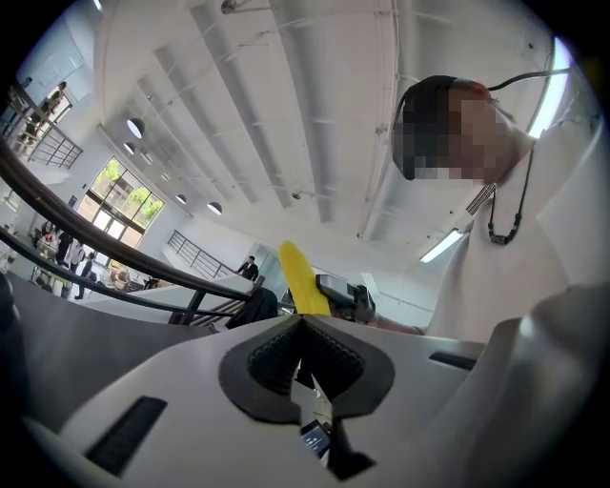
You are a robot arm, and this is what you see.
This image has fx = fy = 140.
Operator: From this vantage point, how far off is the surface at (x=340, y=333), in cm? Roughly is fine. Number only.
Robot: 8
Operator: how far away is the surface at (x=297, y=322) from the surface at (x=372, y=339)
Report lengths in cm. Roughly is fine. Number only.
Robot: 5
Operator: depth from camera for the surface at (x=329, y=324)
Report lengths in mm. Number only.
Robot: 91
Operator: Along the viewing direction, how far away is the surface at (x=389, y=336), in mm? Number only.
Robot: 69
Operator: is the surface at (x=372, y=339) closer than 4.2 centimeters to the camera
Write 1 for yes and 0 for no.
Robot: 0
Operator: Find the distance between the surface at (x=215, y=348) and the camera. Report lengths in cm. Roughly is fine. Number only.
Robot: 6
